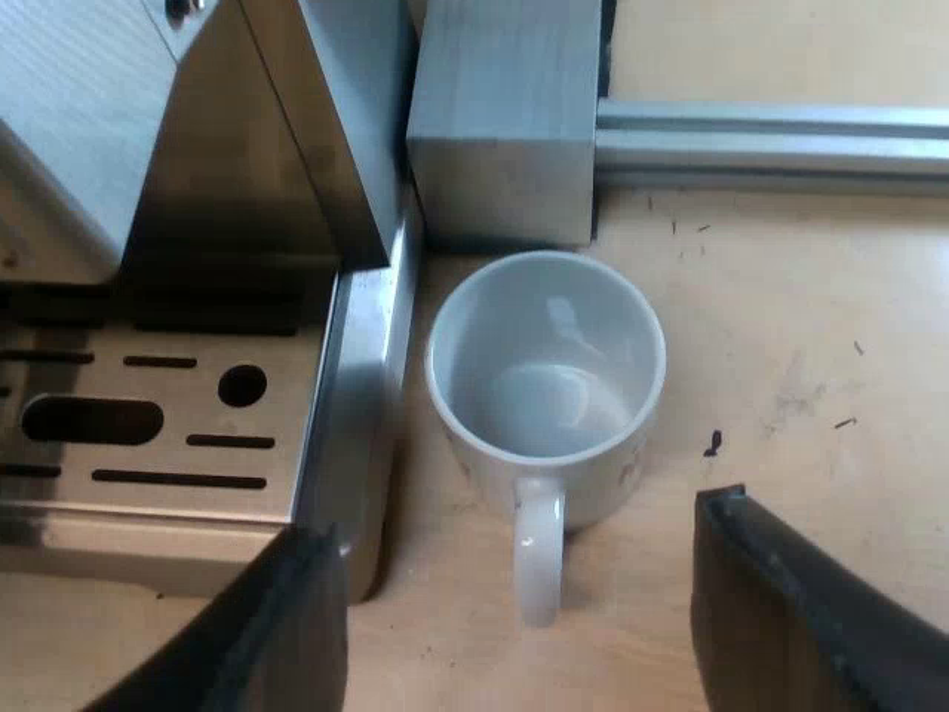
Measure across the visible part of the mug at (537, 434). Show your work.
Actual size ≈ 7.9 cm
Endpoints: (463, 467), (665, 379)
Apparent size = √((665 - 463)² + (467 - 379)²) = 220 px
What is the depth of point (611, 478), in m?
0.327
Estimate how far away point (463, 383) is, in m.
0.361
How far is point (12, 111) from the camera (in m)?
0.146
